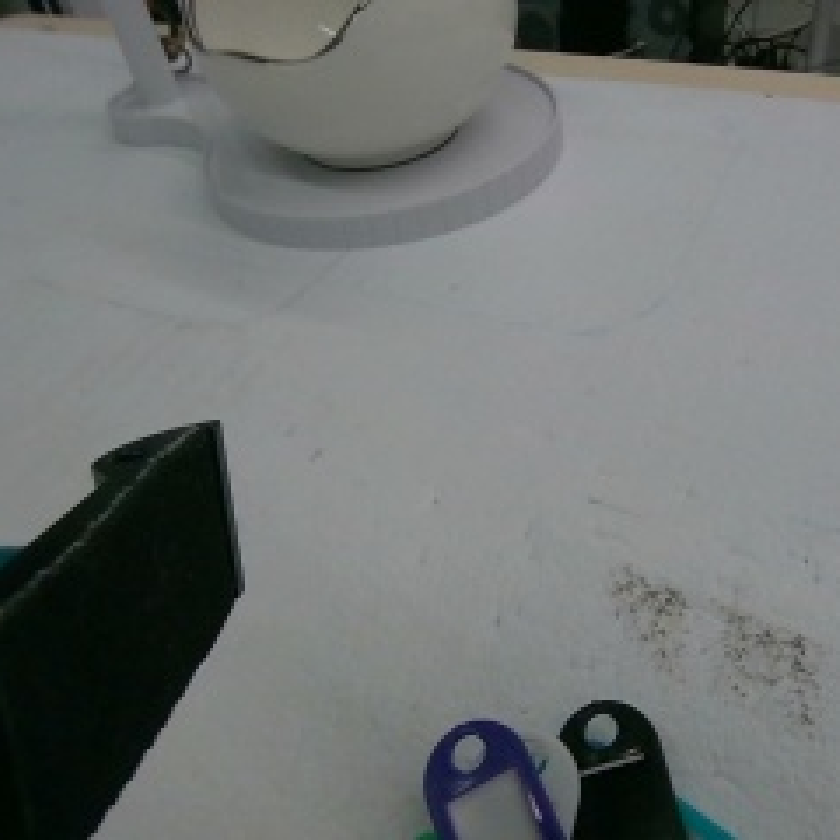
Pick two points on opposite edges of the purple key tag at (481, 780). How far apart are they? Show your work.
Real span: about 2.2 cm
Endpoints: (425, 780), (537, 780)
Span in the image = 537 - 425 = 112 px
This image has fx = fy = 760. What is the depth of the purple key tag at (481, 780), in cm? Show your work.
Distance from the camera = focal length * real span / span in the image = 760 * 2.2 / 112 = 14.9 cm
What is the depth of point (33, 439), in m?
0.246
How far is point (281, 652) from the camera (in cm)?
18.3
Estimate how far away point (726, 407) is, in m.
0.227
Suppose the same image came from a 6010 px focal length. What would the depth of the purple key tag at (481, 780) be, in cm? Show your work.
Distance from the camera = focal length * real span / span in the image = 6010 * 2.2 / 112 = 118.1 cm
